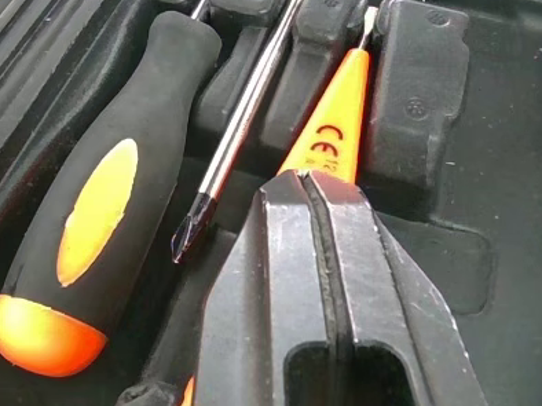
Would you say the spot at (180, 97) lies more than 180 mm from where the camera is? No
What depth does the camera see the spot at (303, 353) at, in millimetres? 64 mm
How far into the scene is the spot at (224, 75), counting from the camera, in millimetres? 125 mm
